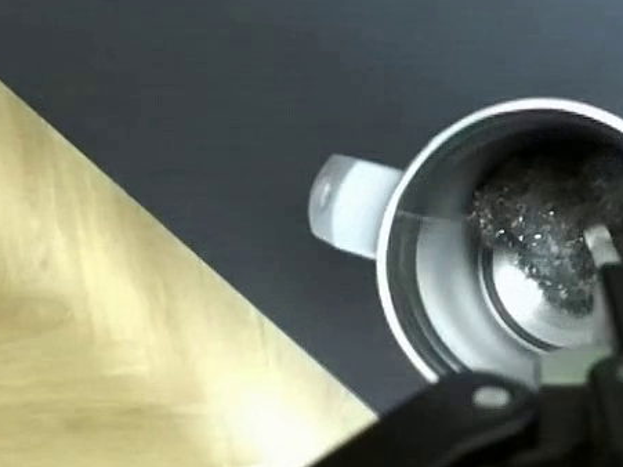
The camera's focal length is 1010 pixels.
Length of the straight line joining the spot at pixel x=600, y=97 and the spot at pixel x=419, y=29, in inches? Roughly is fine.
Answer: 4 in
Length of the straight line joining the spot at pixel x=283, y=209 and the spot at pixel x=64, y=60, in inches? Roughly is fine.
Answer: 5 in
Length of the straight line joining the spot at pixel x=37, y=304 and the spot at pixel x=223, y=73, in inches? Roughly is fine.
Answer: 39 in
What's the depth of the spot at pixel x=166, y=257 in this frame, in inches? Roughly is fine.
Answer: 54 in
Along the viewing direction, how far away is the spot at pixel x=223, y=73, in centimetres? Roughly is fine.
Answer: 52 cm
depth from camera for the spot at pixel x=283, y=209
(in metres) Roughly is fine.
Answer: 0.52 m
